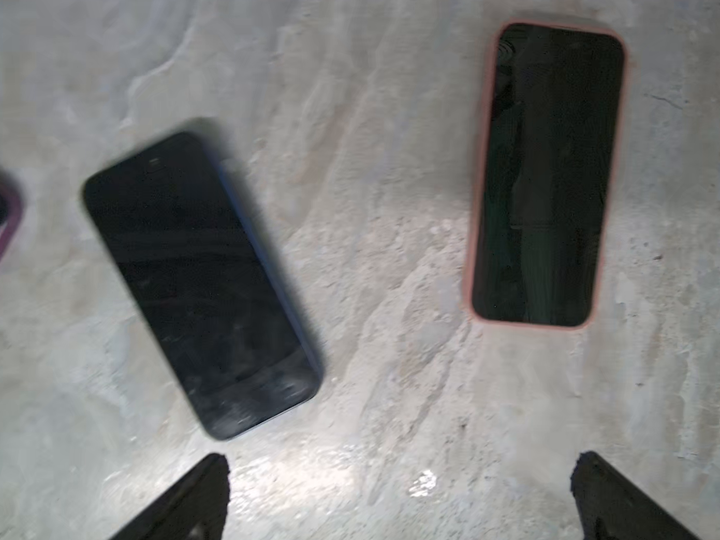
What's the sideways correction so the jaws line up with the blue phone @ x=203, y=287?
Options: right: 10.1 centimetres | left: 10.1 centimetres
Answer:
left: 10.1 centimetres
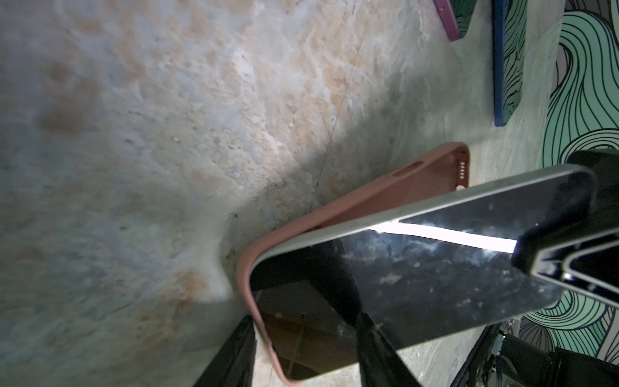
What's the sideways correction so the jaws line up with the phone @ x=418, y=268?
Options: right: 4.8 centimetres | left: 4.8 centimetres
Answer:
right: 4.8 centimetres
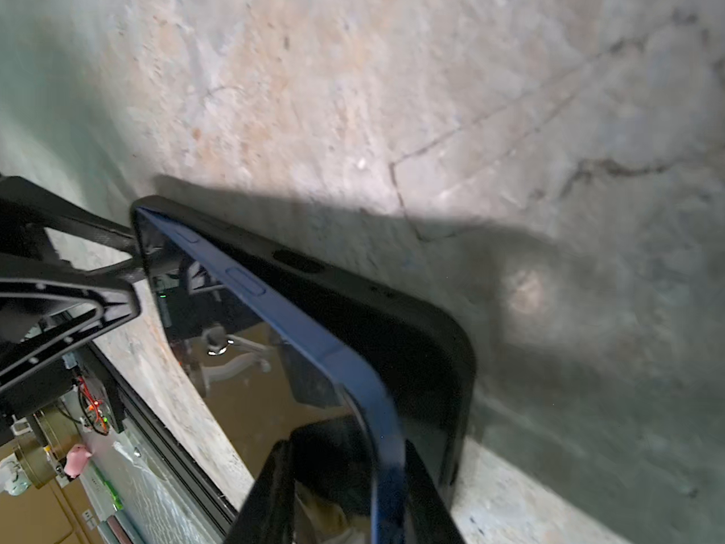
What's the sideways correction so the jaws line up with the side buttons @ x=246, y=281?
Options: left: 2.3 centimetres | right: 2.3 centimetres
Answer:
left: 2.3 centimetres
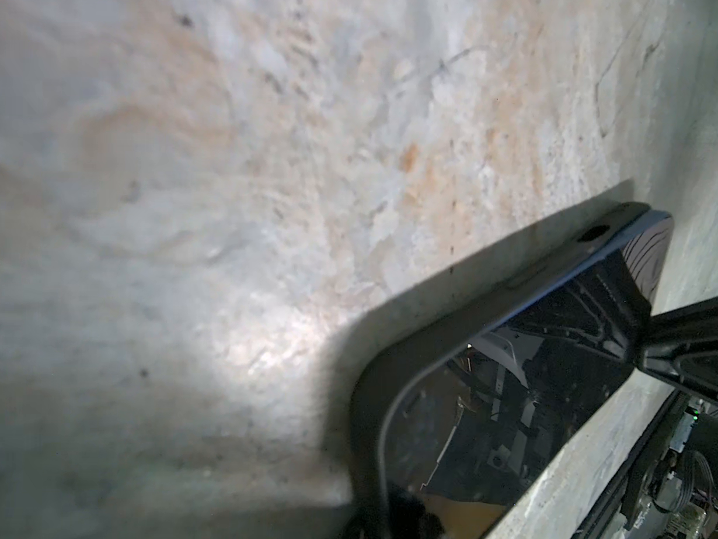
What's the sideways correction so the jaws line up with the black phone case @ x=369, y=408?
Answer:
Left: 0.3 centimetres
